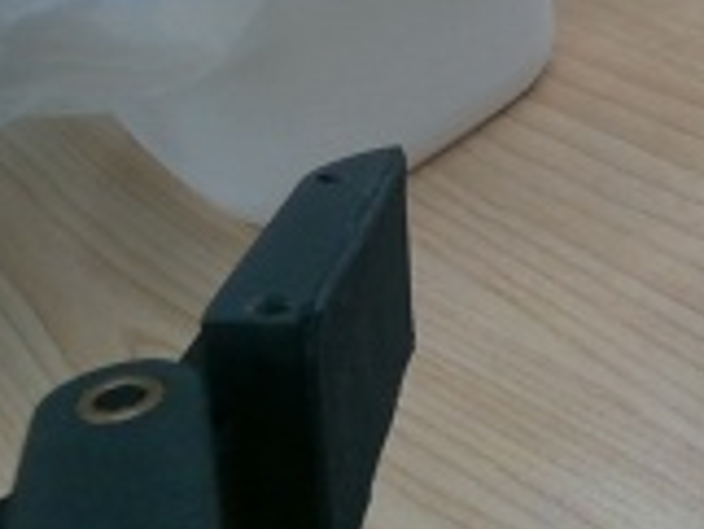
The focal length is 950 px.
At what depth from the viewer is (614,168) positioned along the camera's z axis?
8.49 inches

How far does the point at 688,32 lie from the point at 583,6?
0.04 metres

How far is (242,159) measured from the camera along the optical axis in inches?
8.38

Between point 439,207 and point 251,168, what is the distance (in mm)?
43

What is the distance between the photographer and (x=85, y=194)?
0.871 feet

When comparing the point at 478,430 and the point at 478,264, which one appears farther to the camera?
the point at 478,264

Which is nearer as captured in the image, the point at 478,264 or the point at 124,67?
the point at 124,67

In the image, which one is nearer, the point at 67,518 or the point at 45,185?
the point at 67,518

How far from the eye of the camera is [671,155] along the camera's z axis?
214mm

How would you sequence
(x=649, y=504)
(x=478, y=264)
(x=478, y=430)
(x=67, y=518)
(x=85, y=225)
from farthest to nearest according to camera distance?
(x=85, y=225) → (x=478, y=264) → (x=478, y=430) → (x=649, y=504) → (x=67, y=518)

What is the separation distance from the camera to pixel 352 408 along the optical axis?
8.4cm

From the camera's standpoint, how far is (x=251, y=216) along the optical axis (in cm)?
22.8

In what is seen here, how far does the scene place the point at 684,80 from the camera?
0.23 meters

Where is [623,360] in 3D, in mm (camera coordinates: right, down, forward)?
(51, 19, 177)

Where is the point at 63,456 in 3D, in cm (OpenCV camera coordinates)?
(-1.8, 1.2, 6.8)

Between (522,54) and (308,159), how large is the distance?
6.2cm

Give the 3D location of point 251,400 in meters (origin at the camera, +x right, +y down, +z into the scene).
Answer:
(-0.007, 0.010, 0.076)

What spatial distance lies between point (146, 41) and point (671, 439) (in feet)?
0.38

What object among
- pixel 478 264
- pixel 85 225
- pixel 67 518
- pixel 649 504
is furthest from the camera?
pixel 85 225

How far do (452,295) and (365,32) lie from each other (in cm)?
5.9

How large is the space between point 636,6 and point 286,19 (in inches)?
4.85

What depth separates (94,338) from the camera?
0.22 metres

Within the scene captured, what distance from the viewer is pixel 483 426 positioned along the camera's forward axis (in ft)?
0.58
